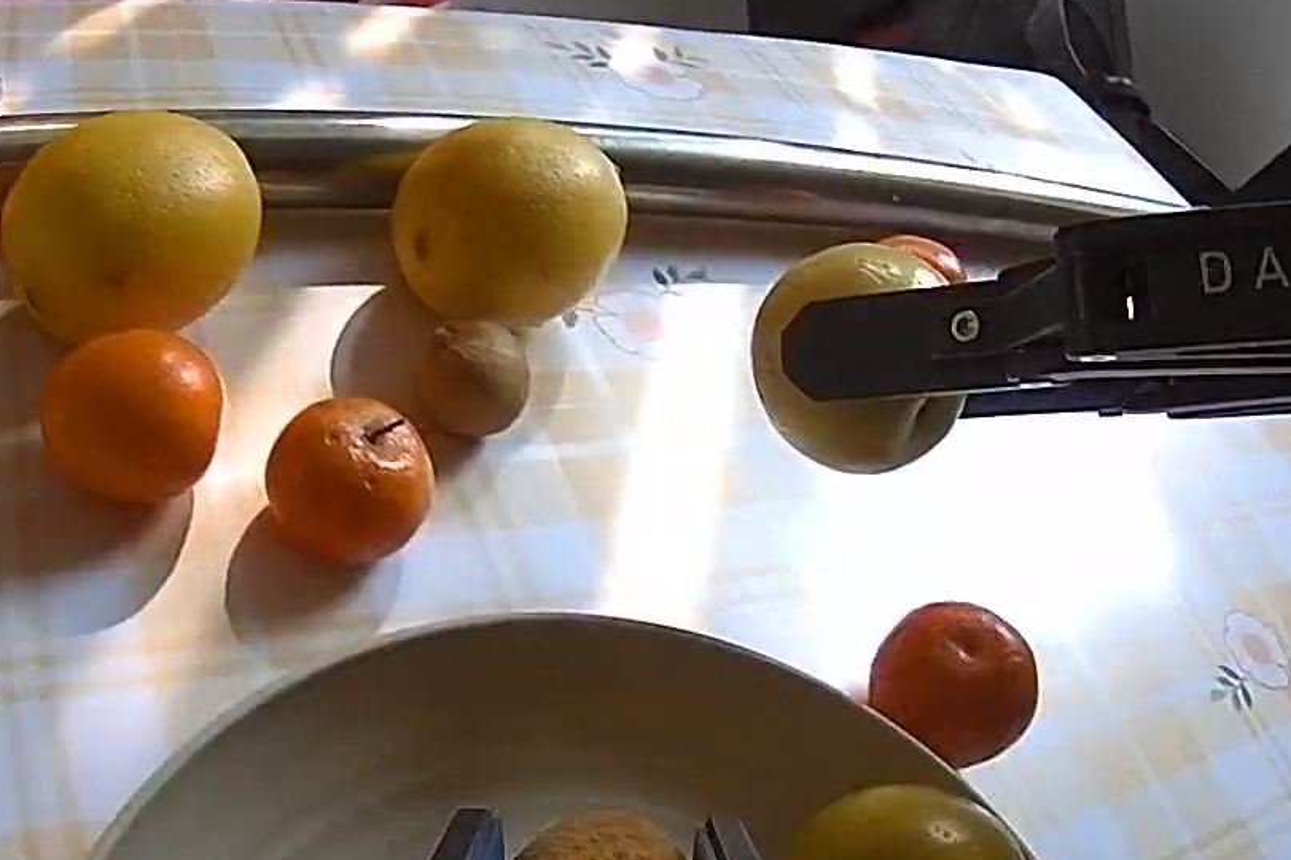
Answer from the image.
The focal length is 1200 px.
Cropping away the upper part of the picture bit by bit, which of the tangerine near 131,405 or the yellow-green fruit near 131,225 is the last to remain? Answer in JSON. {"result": "the tangerine"}
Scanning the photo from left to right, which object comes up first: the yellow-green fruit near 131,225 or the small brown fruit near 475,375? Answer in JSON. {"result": "the yellow-green fruit"}
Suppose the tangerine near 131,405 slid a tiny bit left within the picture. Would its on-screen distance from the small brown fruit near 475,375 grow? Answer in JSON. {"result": "yes"}
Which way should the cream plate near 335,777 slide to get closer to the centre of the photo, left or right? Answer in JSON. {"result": "right"}
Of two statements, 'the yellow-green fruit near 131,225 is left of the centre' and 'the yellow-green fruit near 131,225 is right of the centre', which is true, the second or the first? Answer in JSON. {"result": "the first"}
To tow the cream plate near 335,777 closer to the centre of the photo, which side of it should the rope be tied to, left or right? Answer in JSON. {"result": "right"}
